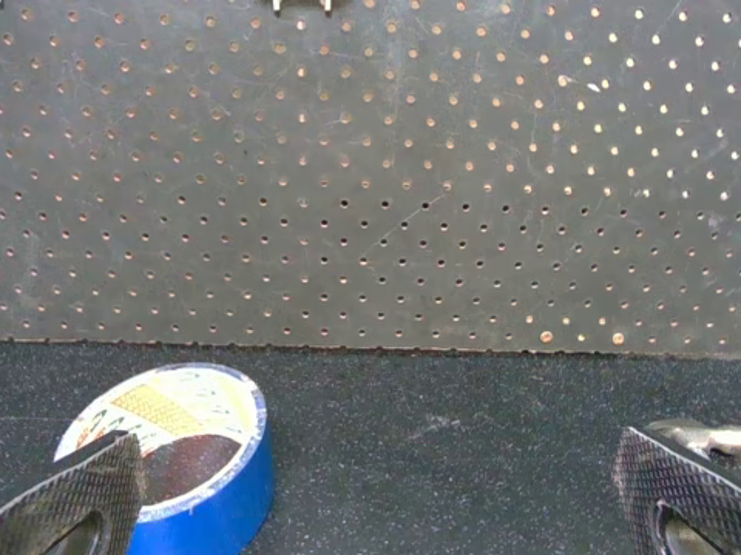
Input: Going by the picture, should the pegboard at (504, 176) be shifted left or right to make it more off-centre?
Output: right
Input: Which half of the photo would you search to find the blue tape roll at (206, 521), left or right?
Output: left
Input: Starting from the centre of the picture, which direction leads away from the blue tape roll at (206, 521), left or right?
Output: right
